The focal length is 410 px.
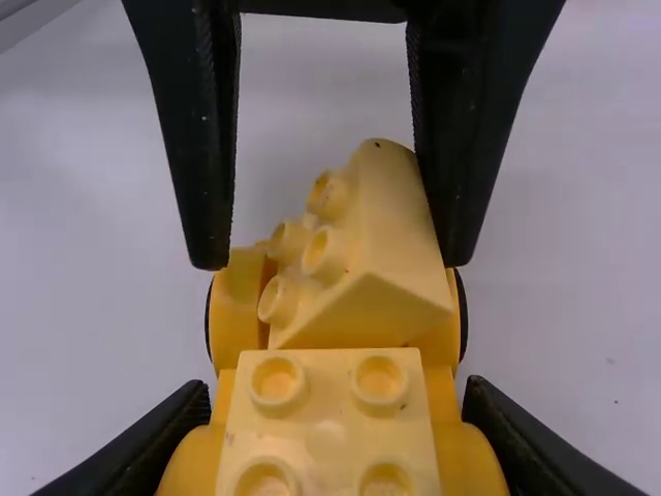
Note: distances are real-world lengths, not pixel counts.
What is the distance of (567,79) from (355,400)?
0.774ft

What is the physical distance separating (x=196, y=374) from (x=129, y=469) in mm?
53

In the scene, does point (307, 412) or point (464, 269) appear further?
point (464, 269)

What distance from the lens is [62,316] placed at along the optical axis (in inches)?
5.09

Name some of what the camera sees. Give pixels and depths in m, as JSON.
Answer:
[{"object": "studded yellow block", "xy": [329, 439], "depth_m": 0.060}]

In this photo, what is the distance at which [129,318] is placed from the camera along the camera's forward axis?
0.417ft

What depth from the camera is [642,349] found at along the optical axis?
11.0cm

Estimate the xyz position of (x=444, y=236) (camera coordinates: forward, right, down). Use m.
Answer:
(0.079, 0.022, -0.003)

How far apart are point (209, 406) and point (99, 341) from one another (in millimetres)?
51

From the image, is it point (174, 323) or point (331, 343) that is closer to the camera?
point (331, 343)

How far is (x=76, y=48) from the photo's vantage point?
0.300 meters

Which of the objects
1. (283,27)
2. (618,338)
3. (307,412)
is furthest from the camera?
(283,27)

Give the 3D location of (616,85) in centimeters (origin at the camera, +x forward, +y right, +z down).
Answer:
(21.4, 15.2, -9.0)

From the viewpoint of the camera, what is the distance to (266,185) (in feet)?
0.560

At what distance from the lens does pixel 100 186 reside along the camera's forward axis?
17.7 centimetres

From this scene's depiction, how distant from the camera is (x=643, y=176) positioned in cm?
16.1

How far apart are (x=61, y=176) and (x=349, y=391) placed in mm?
184

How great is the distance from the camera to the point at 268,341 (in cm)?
8.6
